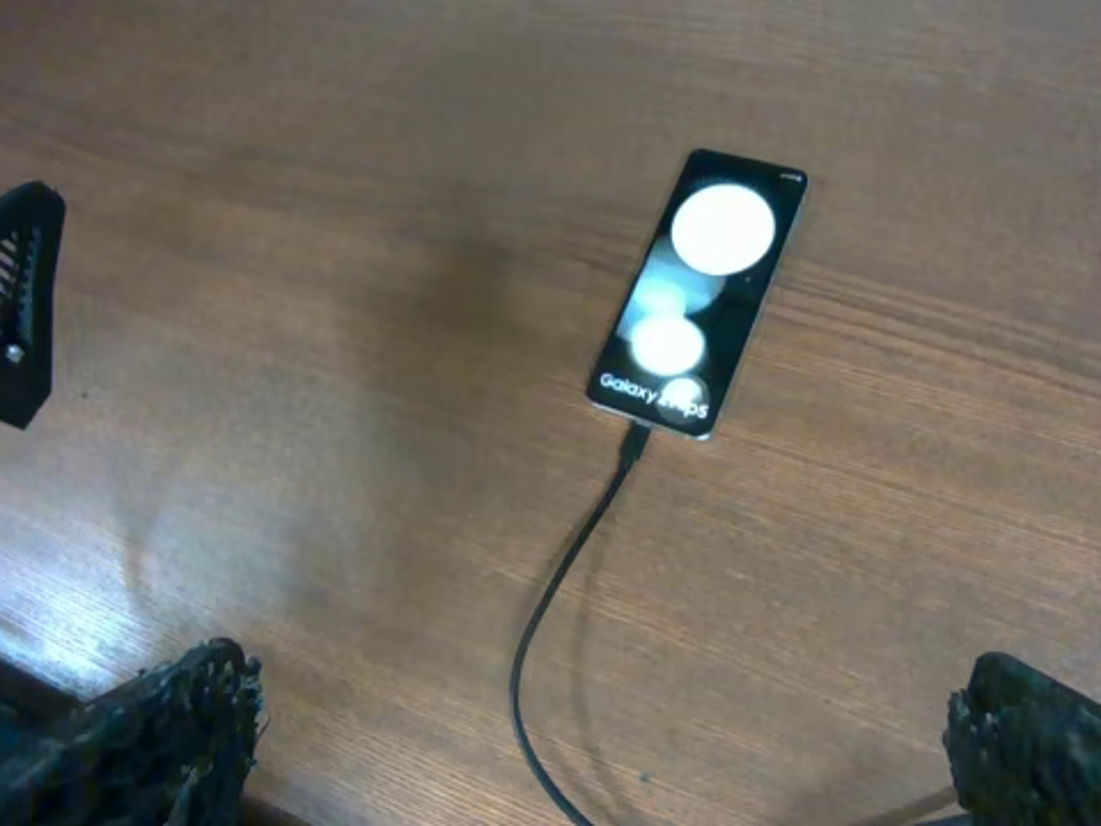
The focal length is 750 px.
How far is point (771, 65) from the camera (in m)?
0.456
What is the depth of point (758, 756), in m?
0.328
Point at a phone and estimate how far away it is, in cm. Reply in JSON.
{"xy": [668, 363], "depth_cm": 39.7}
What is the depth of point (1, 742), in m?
0.362
